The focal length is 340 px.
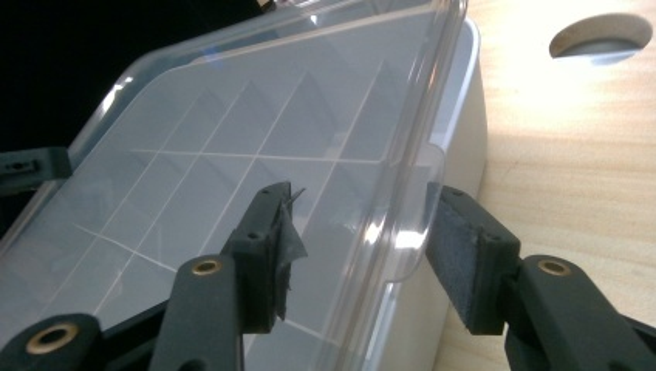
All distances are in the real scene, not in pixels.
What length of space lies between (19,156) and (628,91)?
1.352ft

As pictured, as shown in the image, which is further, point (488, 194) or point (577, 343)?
point (488, 194)

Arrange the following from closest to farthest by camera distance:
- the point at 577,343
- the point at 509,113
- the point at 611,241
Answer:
the point at 577,343 < the point at 611,241 < the point at 509,113

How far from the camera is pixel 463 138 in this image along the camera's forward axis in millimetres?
157

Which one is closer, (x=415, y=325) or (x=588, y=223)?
(x=415, y=325)

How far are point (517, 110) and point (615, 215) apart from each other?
0.084m

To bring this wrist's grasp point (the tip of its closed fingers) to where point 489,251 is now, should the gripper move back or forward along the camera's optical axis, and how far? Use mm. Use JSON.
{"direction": "back", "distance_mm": 38}

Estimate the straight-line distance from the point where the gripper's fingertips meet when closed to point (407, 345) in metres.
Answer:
0.057

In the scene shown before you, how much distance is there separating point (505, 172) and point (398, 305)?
0.451 feet

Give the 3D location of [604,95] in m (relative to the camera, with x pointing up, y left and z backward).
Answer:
(0.052, -0.159, -0.191)

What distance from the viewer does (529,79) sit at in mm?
221

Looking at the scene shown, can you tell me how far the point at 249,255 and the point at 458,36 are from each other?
0.146 metres

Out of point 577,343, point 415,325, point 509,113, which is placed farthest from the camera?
point 509,113

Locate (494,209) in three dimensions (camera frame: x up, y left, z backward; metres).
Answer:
(-0.013, -0.092, -0.184)

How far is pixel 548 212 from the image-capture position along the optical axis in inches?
6.71

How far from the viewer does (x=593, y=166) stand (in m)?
0.173

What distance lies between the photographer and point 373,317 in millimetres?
92

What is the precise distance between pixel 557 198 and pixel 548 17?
154 millimetres

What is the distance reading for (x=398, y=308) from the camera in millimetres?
95

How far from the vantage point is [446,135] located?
0.113 meters

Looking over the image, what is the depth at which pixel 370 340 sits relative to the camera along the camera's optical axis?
0.098 metres

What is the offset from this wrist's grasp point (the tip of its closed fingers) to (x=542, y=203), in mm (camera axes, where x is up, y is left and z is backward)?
(-3, -103, -62)

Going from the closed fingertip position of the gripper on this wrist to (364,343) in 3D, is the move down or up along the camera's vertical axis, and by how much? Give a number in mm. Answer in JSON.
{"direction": "down", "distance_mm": 38}

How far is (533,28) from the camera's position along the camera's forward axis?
0.803 feet

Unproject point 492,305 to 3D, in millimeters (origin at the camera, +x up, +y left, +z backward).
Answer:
(-28, -38, -77)

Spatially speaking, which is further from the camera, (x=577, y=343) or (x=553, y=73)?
(x=553, y=73)

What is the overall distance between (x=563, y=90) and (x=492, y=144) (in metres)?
0.055
